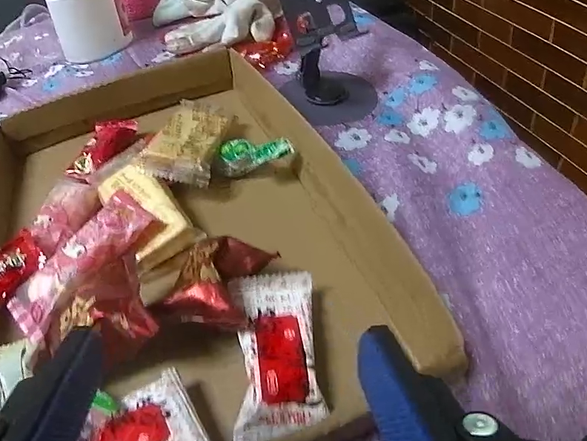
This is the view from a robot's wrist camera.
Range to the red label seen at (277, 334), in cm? That's 18.6cm.
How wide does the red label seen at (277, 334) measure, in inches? roughly 0.8in
